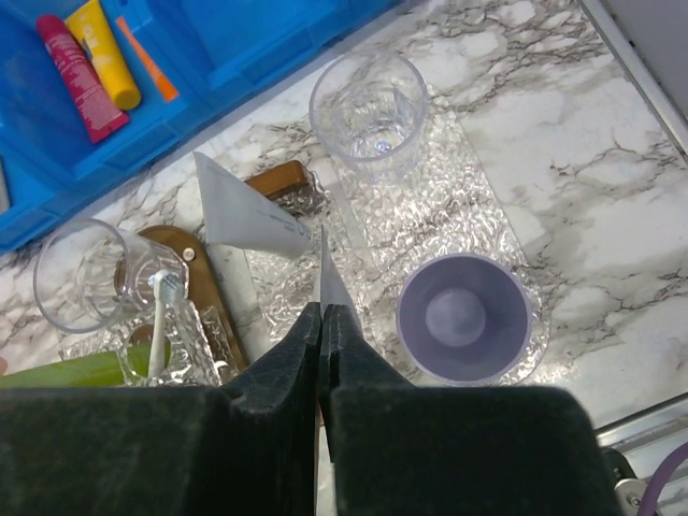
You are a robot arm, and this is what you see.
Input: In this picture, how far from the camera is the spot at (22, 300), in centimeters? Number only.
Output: 45.1
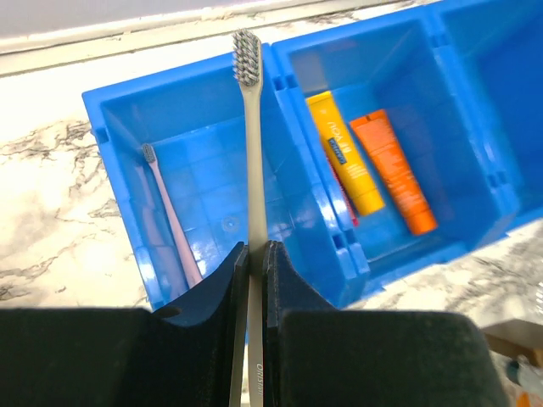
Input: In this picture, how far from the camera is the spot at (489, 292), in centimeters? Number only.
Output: 39.5
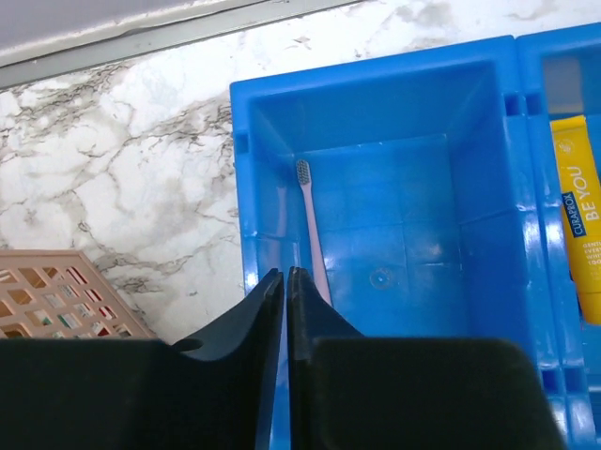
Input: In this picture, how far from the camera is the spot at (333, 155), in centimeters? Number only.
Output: 30.6
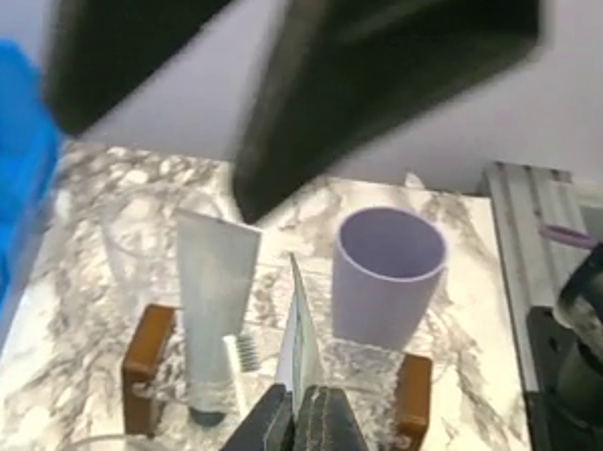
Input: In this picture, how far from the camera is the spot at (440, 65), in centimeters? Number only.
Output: 17.1
